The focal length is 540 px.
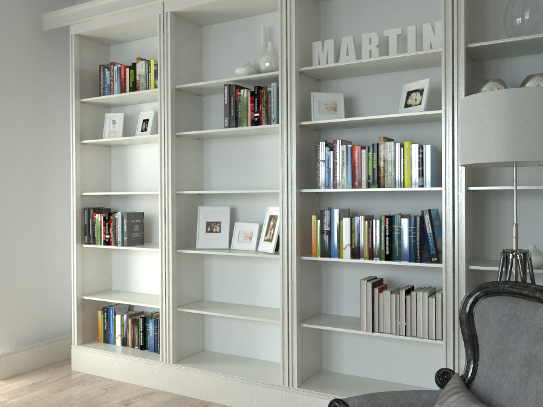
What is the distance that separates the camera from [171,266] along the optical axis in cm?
371

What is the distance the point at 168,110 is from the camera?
372cm

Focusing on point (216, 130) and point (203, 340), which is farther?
point (203, 340)

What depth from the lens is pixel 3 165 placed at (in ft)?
13.6

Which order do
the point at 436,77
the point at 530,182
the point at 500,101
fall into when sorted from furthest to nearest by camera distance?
1. the point at 436,77
2. the point at 530,182
3. the point at 500,101

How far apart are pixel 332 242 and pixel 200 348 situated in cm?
149

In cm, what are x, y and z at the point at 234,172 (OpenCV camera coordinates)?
(-27, -22, 389)

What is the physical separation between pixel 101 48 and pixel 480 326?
3707 mm

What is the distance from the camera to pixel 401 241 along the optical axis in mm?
2982

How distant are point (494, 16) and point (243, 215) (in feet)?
6.67

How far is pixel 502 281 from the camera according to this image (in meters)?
2.03

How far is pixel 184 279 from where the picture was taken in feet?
12.7

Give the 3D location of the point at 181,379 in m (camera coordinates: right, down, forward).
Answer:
(-0.61, 1.20, 3.66)

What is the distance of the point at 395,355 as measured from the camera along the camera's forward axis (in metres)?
3.30

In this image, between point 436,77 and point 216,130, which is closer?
point 436,77

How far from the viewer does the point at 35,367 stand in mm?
4265

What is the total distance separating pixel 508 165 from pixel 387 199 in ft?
3.34

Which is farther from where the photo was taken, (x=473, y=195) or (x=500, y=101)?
(x=473, y=195)

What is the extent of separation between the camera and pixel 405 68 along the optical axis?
318cm

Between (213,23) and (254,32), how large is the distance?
0.36 m

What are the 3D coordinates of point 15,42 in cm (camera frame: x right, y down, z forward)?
(-201, -126, 422)

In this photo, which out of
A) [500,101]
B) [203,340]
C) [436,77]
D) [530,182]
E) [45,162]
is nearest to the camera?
[500,101]

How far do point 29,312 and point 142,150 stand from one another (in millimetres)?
1583
